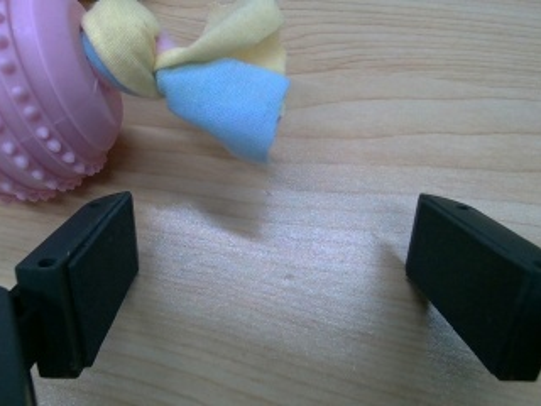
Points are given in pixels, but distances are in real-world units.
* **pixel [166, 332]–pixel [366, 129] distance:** 8.7 cm
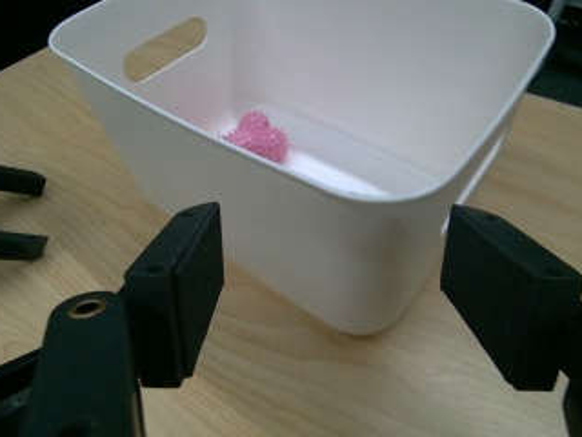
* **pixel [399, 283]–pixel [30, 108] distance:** 46.6 cm
